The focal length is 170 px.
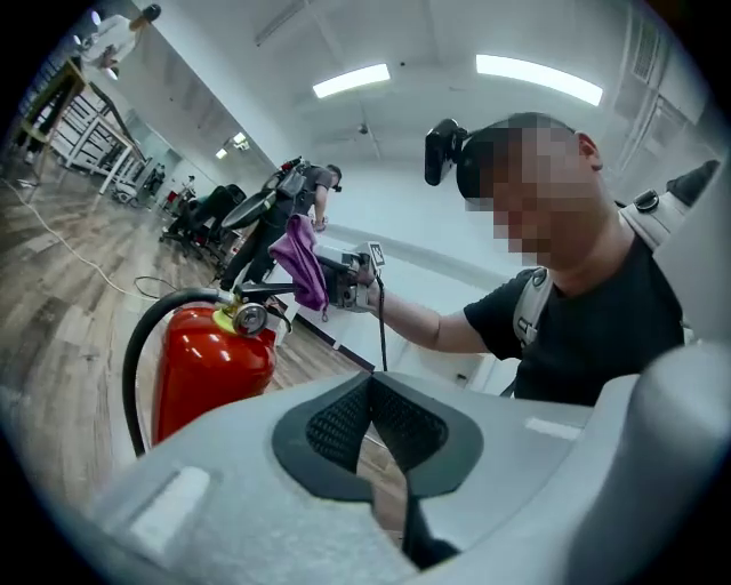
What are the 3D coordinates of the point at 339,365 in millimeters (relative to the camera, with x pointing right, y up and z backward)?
(-256, -700, -1464)

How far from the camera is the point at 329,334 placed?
202.3 cm

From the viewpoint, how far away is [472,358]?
1.458 metres

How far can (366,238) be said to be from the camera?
2.278 m

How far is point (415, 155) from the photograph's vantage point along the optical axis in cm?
233.5

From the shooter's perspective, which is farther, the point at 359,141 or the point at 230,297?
the point at 359,141

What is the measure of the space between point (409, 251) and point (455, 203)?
2.903 ft

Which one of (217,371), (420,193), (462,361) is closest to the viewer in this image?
(217,371)

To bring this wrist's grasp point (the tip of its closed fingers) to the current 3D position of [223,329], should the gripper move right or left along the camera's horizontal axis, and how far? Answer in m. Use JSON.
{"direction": "left", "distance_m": 0.144}

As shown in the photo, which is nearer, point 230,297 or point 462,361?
point 230,297

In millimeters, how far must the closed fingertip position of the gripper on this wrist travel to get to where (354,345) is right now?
1861

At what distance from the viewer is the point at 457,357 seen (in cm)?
151.9

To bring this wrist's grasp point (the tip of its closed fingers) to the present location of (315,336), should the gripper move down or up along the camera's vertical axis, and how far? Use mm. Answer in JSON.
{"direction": "down", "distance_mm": 538}

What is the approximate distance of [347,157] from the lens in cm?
291.8

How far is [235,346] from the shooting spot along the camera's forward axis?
13.1 cm

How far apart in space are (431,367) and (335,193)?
294.8cm

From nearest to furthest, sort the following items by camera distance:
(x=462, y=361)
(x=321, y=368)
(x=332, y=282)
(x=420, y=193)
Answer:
(x=332, y=282), (x=321, y=368), (x=462, y=361), (x=420, y=193)

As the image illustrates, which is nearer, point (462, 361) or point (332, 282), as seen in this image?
point (332, 282)

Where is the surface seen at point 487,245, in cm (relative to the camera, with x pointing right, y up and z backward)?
(129.3, 46.1, -163.5)

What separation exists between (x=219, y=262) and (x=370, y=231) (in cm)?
236.3

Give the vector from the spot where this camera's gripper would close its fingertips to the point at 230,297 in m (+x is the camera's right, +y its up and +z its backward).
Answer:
(-0.143, 0.043, -0.032)

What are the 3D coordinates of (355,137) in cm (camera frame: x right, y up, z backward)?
(-21.8, 263.1, -246.2)

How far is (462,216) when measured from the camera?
184.1cm

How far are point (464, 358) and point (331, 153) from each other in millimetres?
4141

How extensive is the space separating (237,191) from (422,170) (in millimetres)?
2561

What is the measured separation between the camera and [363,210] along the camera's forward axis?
2380mm

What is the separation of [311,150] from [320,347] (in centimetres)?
393.1
